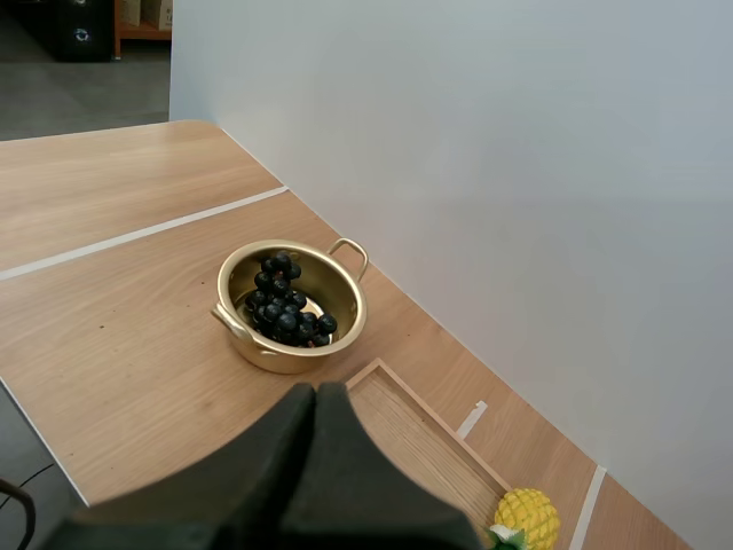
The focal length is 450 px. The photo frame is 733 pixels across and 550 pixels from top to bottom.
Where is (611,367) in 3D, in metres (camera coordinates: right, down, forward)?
(0.280, 0.102, 0.511)

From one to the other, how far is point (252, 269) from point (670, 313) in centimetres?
45.7

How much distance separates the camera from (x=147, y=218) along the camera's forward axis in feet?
1.90

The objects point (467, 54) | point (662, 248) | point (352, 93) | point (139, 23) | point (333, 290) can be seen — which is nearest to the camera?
point (662, 248)

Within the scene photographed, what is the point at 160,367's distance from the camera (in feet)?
1.46

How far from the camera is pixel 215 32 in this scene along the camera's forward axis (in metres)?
0.71

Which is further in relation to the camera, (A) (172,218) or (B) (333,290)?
(A) (172,218)

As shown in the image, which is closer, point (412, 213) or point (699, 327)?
point (699, 327)

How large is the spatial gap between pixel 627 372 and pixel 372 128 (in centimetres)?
43.2

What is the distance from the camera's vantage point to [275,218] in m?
0.68

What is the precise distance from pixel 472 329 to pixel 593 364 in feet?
0.51

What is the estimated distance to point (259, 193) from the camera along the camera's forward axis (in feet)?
2.31

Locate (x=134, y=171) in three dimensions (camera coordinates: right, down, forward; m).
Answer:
(-0.337, -0.155, 0.632)

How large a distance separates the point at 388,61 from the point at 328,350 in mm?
358

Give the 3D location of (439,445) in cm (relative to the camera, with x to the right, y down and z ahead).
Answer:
(7.8, 18.4, 49.2)

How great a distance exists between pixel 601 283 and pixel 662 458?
0.23 metres

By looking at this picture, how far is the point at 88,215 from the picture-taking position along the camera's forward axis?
0.55 meters

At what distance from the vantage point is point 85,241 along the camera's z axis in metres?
0.52

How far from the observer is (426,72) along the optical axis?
20.38 inches

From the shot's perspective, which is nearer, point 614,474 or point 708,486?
point 708,486

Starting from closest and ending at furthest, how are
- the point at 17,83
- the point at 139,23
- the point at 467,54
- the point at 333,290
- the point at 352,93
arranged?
the point at 467,54
the point at 333,290
the point at 352,93
the point at 17,83
the point at 139,23

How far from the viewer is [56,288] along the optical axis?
0.46 metres

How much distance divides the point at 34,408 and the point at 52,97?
1.82m
